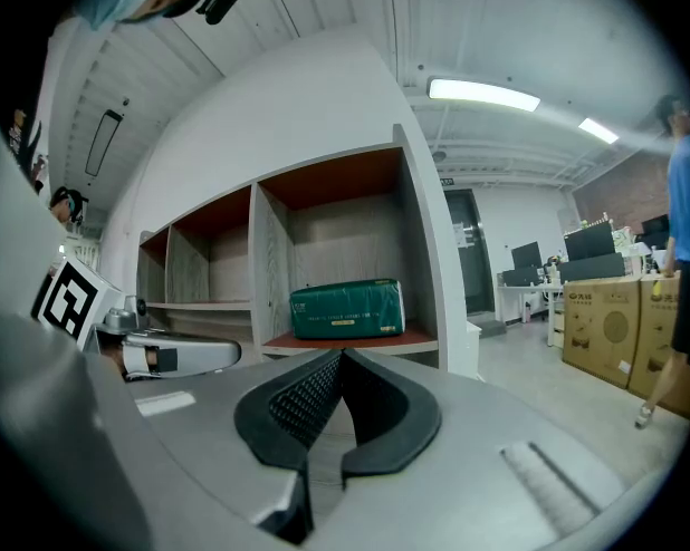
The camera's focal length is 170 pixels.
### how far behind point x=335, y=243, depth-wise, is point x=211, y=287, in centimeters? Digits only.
7.2

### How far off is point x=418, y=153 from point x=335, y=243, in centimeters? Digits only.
29.3

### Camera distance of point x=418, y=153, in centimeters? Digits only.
32.1

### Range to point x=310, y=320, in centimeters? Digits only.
23.9

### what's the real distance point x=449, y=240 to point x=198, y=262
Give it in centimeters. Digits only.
63.8

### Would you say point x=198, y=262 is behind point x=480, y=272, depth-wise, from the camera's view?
nope

